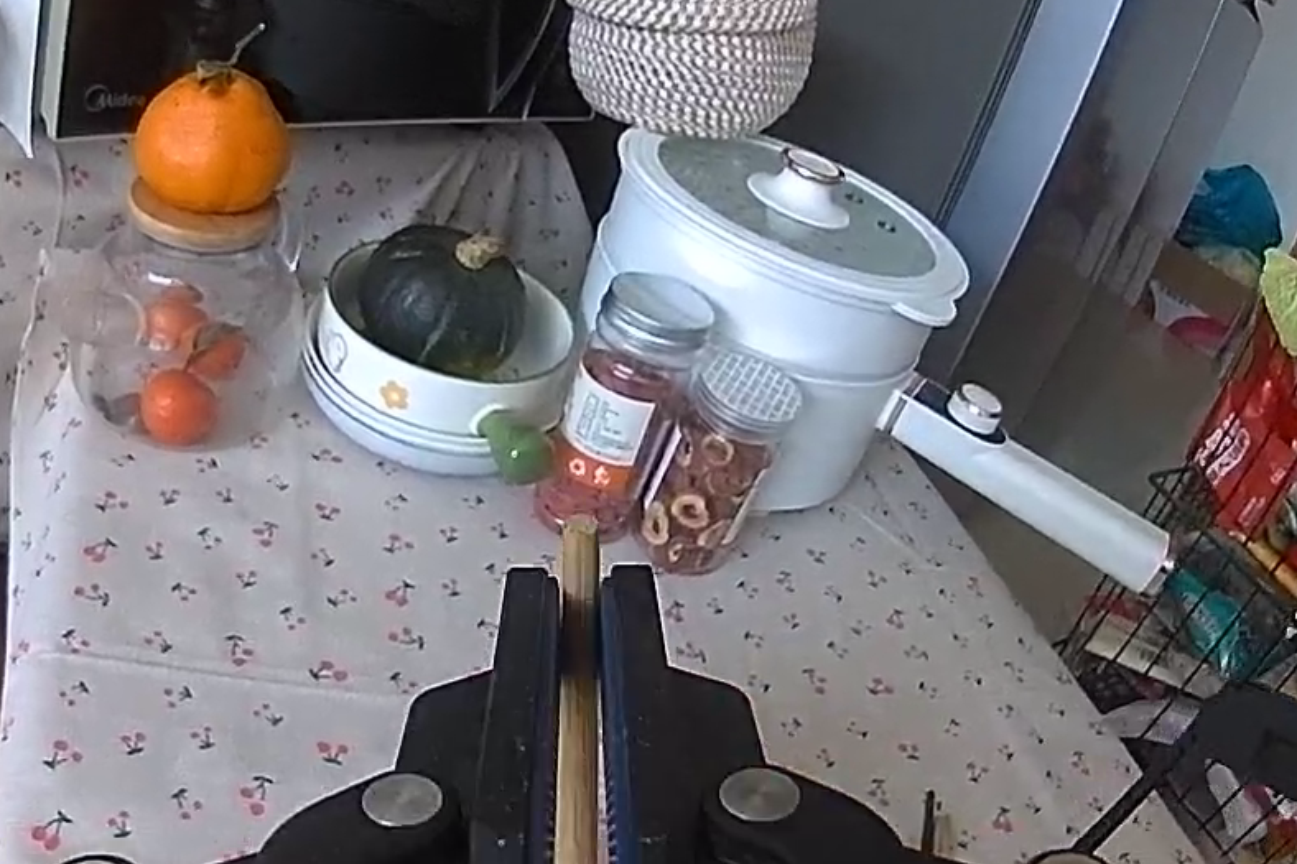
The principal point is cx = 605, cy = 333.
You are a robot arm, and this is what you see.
Give three numbers, x, y, z, in millimeters: the position of the dark squash relative to the camera, with axes x right, y down, z forward.
Answer: -83, -29, 562
